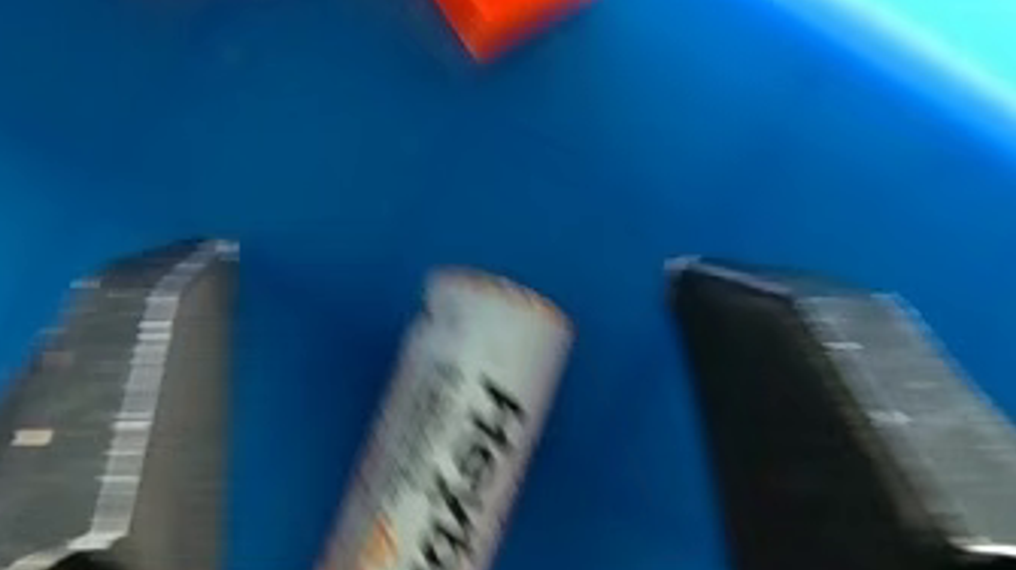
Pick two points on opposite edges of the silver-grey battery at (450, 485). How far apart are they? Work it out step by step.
Physical span ≈ 1.4 cm
Edge pixels: (364, 452), (511, 508)
Apparent span = √((511 - 364)² + (508 - 452)²) = 157 px
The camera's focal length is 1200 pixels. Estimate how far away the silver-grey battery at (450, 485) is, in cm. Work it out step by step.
Distance from the camera = focal length × physical span / apparent span = 1200 × 1.4 / 157 = 10.7 cm
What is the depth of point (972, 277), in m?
0.114
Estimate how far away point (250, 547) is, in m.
0.108
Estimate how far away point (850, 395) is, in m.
0.070
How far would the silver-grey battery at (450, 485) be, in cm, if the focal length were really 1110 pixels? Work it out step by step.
Distance from the camera = focal length × physical span / apparent span = 1110 × 1.4 / 157 = 9.9 cm
